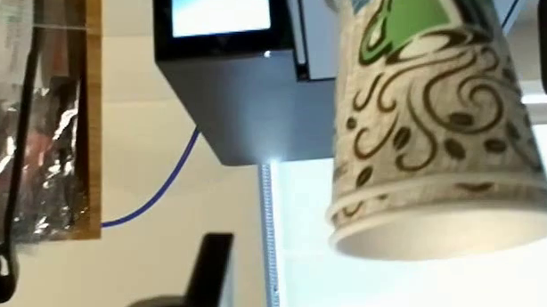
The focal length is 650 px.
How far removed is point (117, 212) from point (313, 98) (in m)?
0.622

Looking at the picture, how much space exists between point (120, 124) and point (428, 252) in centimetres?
80.8

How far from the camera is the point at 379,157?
229 mm

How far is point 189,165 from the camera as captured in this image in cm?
100.9

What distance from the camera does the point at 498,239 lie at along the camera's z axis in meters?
0.271

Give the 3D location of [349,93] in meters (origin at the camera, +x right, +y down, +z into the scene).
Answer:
(0.029, -0.023, 0.252)

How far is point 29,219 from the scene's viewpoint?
440mm

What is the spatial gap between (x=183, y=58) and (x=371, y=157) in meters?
0.180

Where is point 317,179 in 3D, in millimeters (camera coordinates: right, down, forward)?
(71, 42, 1057)

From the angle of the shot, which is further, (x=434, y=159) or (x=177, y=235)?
(x=177, y=235)

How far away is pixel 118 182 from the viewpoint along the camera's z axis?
1.004 m

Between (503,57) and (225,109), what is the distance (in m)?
0.238

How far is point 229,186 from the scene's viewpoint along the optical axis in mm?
1002

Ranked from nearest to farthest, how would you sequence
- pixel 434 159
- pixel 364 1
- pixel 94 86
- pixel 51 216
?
pixel 434 159, pixel 364 1, pixel 94 86, pixel 51 216

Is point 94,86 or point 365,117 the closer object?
point 365,117

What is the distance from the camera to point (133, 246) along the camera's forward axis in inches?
38.54

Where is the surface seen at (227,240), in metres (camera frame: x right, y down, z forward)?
(-0.010, 0.020, 0.149)

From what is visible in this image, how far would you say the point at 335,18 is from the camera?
337mm

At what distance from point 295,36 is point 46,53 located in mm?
148

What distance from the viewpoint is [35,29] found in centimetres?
37.1

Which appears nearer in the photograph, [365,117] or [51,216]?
[365,117]

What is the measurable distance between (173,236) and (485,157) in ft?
2.644

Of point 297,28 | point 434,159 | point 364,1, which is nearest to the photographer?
point 434,159
